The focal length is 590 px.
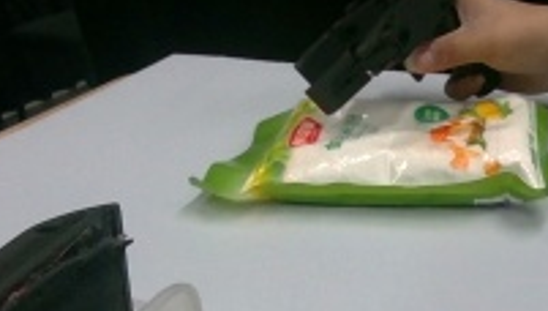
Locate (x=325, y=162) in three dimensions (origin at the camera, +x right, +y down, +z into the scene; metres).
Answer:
(0.033, 0.005, 0.366)

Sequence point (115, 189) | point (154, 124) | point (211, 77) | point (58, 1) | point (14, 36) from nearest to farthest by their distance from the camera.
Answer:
point (115, 189)
point (154, 124)
point (211, 77)
point (14, 36)
point (58, 1)

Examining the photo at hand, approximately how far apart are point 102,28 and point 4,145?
3.423 ft

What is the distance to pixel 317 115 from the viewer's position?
1.396ft

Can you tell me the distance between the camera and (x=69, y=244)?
0.276ft

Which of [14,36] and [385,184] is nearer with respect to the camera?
[385,184]

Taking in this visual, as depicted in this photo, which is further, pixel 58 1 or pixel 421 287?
pixel 58 1

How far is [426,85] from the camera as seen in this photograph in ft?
1.706

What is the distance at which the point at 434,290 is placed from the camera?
0.279 m

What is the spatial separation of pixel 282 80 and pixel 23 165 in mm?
242

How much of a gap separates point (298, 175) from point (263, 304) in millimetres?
97

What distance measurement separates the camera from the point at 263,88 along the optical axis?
580mm

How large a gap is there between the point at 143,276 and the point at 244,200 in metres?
0.087

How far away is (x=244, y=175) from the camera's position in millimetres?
379

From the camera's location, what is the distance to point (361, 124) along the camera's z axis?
39.8 cm

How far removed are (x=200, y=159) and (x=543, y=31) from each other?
258 millimetres

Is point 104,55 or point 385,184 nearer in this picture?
point 385,184

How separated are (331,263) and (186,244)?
3.49 inches

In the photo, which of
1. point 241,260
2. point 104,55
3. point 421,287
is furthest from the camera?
point 104,55

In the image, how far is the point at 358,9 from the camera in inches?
17.55

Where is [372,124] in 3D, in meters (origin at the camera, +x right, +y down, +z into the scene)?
(0.067, -0.021, 0.395)

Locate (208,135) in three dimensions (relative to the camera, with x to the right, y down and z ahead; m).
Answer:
(-0.051, -0.016, 0.495)

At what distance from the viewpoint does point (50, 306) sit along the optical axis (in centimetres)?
7.7
